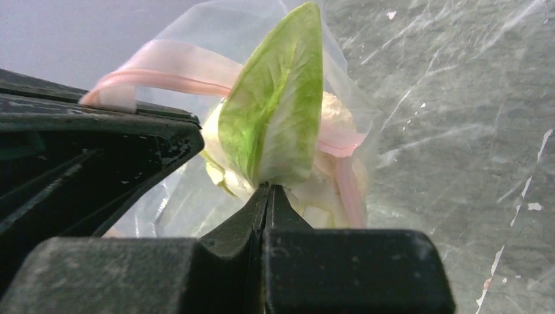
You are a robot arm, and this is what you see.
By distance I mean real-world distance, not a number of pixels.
Distance of the point at [391, 42] relative to the point at [21, 118]? Roughly is fine.
0.36 metres
When you look at this picture and think about how far things are from the camera, which would you say is nearer, the point at [537, 165] or the point at [433, 132]?
the point at [537, 165]
Between the point at [537, 165] and the point at [453, 80], how far is it? Roughly is fine.
0.11 metres
